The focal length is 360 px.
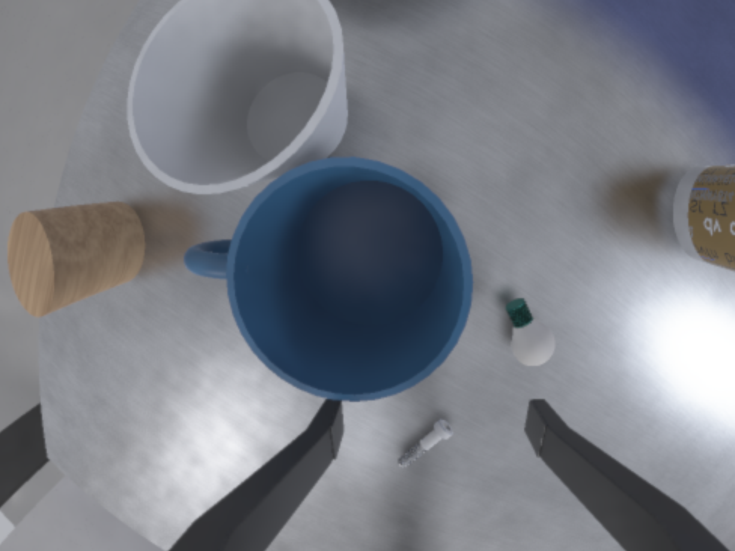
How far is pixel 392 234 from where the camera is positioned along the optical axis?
184 millimetres

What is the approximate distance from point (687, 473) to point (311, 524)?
34.5 centimetres

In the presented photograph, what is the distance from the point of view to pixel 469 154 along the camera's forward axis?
0.174 meters

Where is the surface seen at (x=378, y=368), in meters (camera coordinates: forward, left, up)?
(0.141, -0.004, -0.037)

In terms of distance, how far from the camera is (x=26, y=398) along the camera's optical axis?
1162mm

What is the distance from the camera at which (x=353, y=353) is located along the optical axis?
6.24 inches

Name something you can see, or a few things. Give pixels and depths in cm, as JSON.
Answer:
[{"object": "cup", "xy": [240, 83], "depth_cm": 15.9}, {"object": "cylinder", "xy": [73, 253], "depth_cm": 14.4}, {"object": "bolt", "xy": [426, 441], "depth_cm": 20.1}, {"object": "bulb", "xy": [529, 334], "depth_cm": 16.9}, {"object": "mug", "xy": [345, 279], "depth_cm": 19.1}]

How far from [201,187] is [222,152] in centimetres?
5.4

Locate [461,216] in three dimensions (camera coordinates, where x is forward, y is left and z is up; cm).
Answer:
(18.2, -4.9, 3.1)

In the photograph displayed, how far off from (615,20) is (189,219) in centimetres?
28.8

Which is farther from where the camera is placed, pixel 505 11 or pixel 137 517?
pixel 137 517

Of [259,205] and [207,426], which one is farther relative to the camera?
[207,426]

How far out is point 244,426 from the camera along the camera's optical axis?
22.6 cm

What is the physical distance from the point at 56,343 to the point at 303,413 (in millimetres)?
247

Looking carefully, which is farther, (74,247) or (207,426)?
(207,426)

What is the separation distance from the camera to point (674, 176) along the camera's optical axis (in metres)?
0.158

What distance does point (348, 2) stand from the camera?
0.536ft

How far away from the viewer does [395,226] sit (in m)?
0.183
